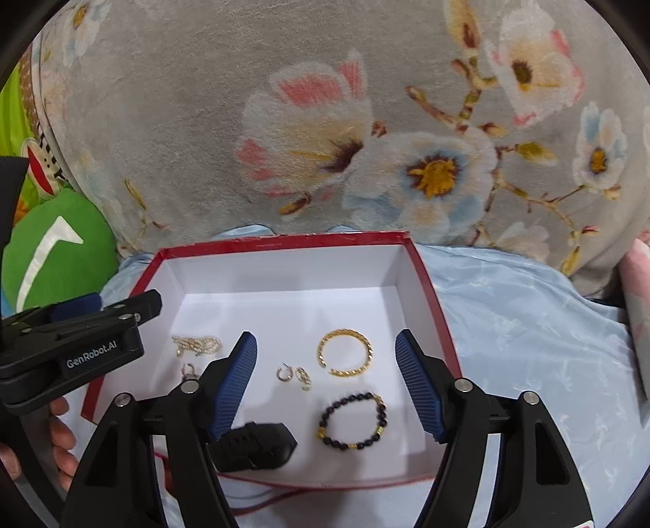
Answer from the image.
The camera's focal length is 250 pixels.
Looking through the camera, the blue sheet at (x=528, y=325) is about 26.7 centimeters away.
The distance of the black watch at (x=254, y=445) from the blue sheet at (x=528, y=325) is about 36.3 centimeters.
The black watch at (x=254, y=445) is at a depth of 14.8 centimeters.
